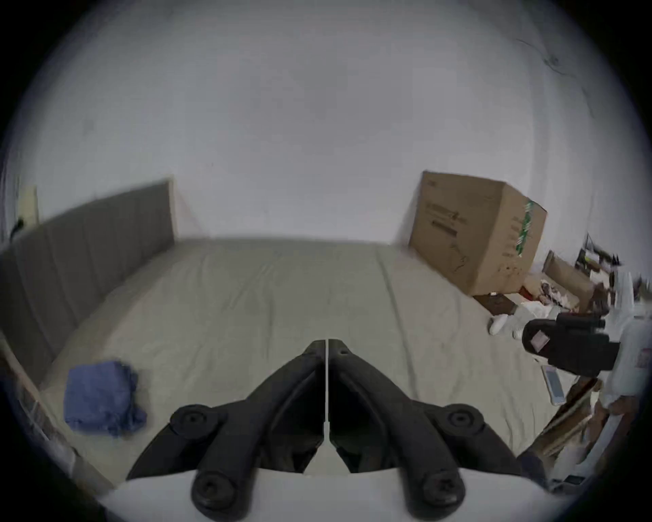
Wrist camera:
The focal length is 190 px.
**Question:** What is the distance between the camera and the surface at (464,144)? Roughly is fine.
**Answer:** 0.95 meters

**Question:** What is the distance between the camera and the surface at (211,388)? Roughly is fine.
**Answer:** 0.30 meters

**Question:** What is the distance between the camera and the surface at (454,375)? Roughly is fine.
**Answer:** 0.33 meters

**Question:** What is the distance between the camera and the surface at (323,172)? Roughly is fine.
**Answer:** 0.97 meters

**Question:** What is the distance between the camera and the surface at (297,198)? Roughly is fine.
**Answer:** 1.02 meters

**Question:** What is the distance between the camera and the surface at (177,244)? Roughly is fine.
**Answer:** 1.00 meters

